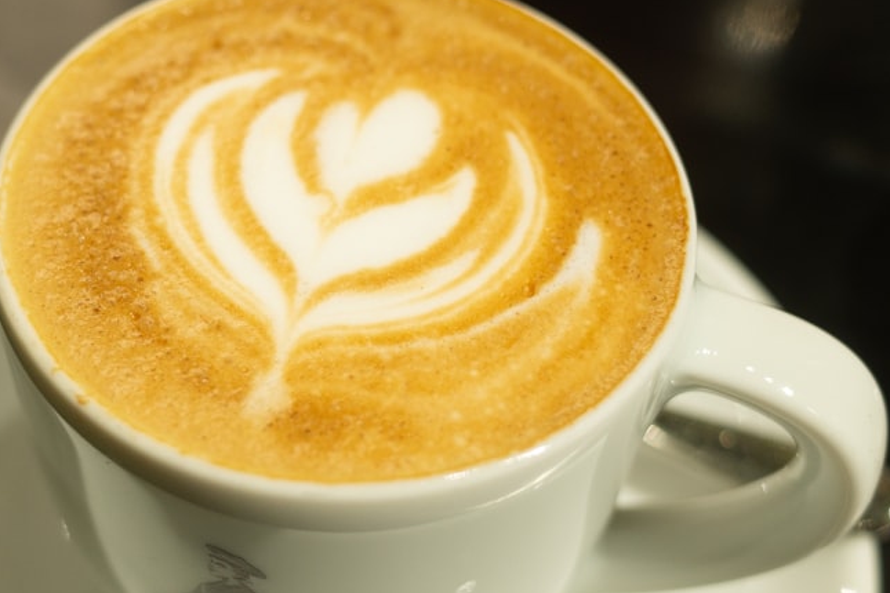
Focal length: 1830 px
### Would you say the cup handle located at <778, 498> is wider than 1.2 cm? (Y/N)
Y

